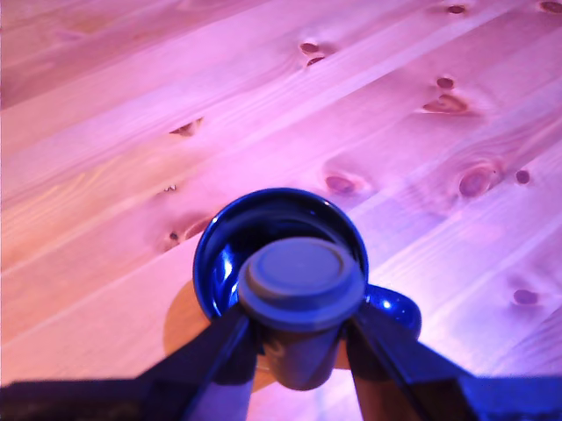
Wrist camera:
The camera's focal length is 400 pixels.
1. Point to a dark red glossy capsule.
No dark red glossy capsule in view, so I can't say.
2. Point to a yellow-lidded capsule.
This photo doesn't show any yellow-lidded capsule.
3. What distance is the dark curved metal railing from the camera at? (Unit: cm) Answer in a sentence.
I can't tell, because I don't see any dark curved metal railing.
4. If I'm looking through this camera, how far away is the coffee capsule? (Unit: cm) Answer in a sentence.
Relative to the camera, the coffee capsule sits at a depth of 10.0 cm.
5. Locate the dark navy coffee cup and estimate the distance from the camera (cm).
(230, 230), 20.3 cm
